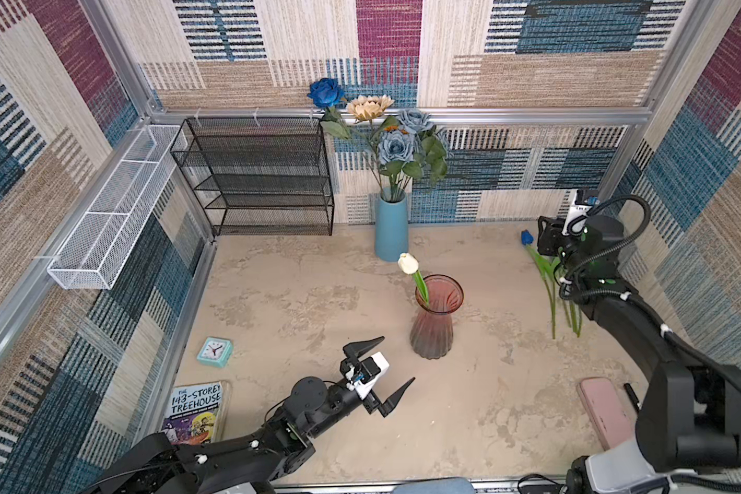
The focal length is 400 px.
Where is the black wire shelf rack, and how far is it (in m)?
(251, 176), 1.129 m
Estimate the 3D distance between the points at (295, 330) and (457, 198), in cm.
62.3
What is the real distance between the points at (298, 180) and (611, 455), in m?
0.972
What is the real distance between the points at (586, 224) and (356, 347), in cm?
46.1
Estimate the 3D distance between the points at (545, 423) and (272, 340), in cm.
66.4
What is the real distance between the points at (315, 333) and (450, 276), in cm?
38.3
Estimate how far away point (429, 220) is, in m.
1.276
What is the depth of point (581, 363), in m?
0.956
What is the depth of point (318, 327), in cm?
101.0
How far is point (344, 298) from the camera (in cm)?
106.8
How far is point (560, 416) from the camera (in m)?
0.869
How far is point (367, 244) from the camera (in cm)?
118.5
